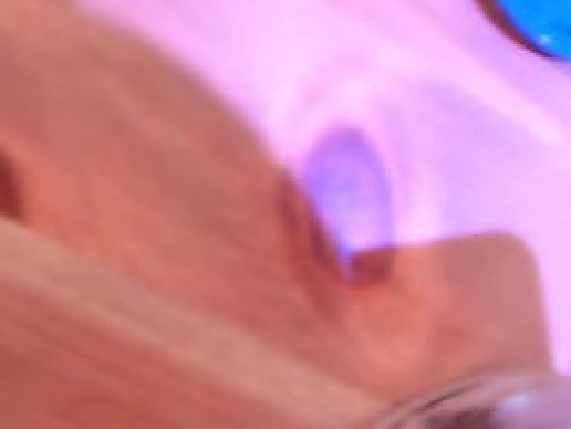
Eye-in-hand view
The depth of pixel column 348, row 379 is 0.14 meters.
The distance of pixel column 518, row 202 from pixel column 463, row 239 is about 0.01 meters.
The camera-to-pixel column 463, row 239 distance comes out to 0.15 meters.
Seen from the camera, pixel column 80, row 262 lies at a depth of 0.14 meters.
